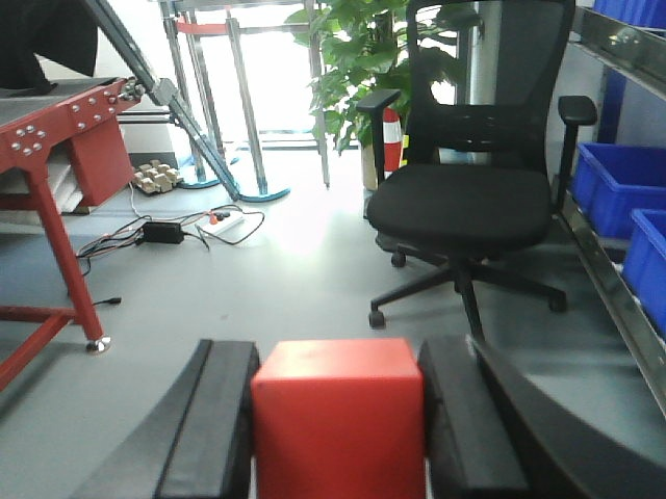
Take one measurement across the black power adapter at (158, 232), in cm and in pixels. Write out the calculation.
Real size ≈ 18.2 cm
Edges: (143, 231), (184, 234)
Size in the image = sqrt((184 - 143)^2 + (234 - 231)^2) = 41 px
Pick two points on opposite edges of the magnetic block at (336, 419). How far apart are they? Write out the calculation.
Real size ≈ 3.0 cm
Edges: (253, 420), (424, 418)
Size in the image = sqrt((424 - 253)^2 + (420 - 418)^2) = 171 px
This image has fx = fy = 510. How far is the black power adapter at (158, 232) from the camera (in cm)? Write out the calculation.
Depth = focal length * real size / size in the image = 510 * 18.2 / 41 = 226.4 cm
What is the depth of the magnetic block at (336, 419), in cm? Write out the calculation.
Depth = focal length * real size / size in the image = 510 * 3.0 / 171 = 8.9 cm
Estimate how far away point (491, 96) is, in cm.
179.8
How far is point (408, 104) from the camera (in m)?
2.04
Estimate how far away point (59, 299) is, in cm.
194.7
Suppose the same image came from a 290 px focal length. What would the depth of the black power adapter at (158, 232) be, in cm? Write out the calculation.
Depth = focal length * real size / size in the image = 290 * 18.2 / 41 = 128.7 cm
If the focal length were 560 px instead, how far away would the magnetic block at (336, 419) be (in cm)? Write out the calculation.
Depth = focal length * real size / size in the image = 560 * 3.0 / 171 = 9.8 cm
